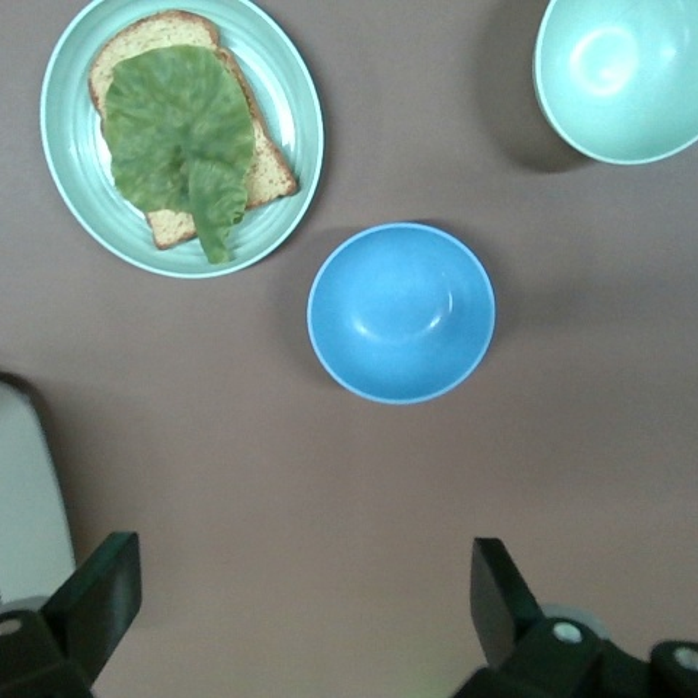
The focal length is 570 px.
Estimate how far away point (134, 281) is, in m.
0.457
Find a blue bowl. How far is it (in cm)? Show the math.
Location: (400, 298)
Edge pixels: (307, 313), (495, 313)
Apparent span = 495 − 307 = 188 px
Real span ≈ 13.6 cm
Depth = focal length × real span / apparent span = 570 × 13.6 / 188 = 41.2 cm
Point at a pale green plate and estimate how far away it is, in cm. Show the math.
Location: (271, 61)
Edge pixels: (42, 138), (323, 138)
Apparent span = 323 − 42 = 281 px
Real span ≈ 20.1 cm
Depth = focal length × real span / apparent span = 570 × 20.1 / 281 = 40.8 cm
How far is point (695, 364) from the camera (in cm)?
47.4
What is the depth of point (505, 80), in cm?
40.4
